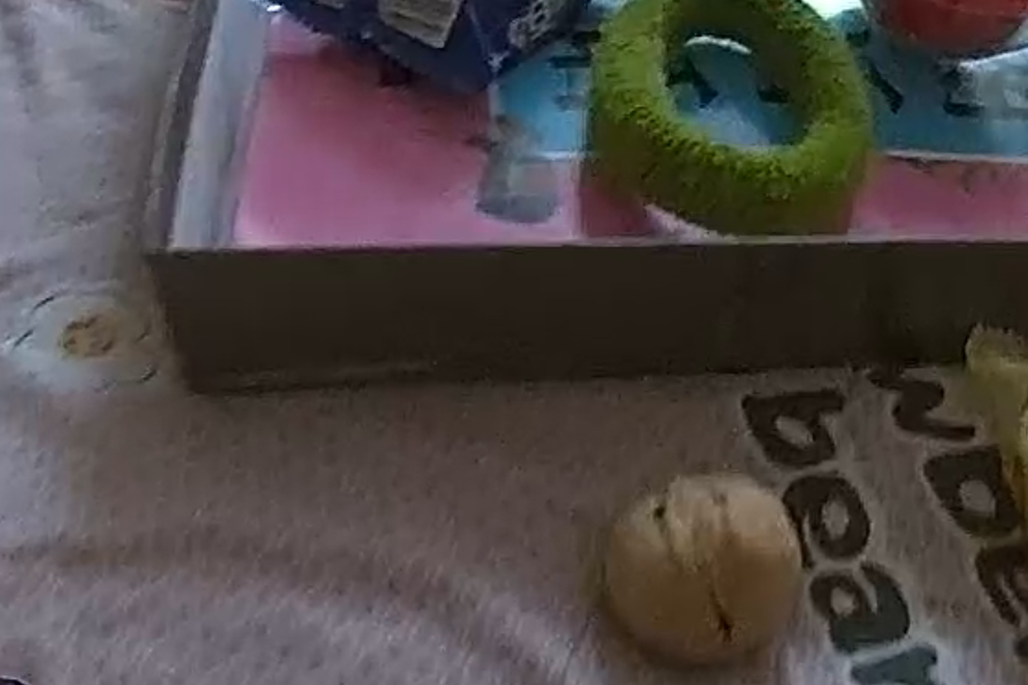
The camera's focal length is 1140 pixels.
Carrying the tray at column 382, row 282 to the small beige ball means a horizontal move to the right in the frame.
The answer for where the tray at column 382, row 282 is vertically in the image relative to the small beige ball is up.
